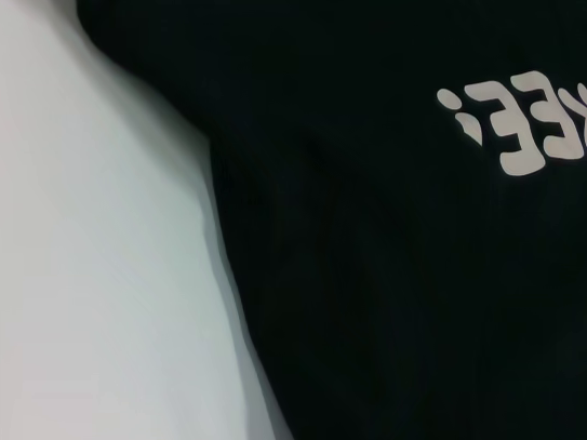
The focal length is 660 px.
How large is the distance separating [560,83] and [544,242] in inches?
4.60

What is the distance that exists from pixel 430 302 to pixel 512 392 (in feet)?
0.17

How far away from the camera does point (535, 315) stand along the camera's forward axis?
0.921ft

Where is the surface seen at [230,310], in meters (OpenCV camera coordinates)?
(-0.021, 0.030, 0.215)

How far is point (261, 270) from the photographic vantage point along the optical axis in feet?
0.73

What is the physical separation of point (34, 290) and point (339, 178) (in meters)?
0.12

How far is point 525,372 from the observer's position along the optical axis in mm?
264

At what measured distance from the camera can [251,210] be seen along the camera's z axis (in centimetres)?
22.7

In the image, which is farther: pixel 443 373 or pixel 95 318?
pixel 443 373

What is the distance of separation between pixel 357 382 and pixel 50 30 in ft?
0.51

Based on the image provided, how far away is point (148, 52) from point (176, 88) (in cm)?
1.5

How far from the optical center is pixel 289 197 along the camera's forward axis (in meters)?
0.23

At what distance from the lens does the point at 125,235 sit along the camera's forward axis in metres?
0.21

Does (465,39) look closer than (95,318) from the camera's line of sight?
No

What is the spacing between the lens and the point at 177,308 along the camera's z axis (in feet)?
0.67

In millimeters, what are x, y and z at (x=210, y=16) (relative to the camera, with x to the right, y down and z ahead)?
(-31, -76, 252)

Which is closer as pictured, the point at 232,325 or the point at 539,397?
the point at 232,325

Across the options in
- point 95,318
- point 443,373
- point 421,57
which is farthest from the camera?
point 421,57

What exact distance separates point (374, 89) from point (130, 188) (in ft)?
0.41

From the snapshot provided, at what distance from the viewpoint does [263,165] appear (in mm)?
229

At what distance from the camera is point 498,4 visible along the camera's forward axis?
1.232 feet

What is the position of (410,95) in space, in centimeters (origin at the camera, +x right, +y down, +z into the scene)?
(5.3, -5.6, 30.0)

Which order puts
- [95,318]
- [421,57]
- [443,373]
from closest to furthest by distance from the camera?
1. [95,318]
2. [443,373]
3. [421,57]
